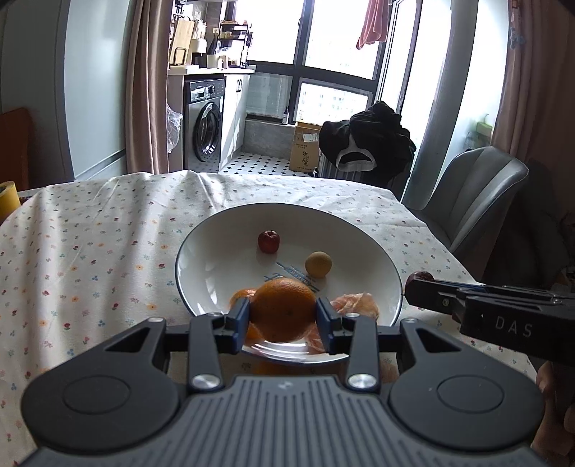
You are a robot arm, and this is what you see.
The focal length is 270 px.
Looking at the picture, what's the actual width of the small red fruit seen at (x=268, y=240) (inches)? 0.9 inches
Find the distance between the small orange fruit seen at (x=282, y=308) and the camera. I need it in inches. 5.4 inches
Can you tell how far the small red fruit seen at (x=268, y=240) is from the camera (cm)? 28.7 centimetres
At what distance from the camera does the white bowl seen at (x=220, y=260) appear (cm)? 26.3 centimetres
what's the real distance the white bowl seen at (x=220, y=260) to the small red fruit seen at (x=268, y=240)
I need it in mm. 57 millimetres
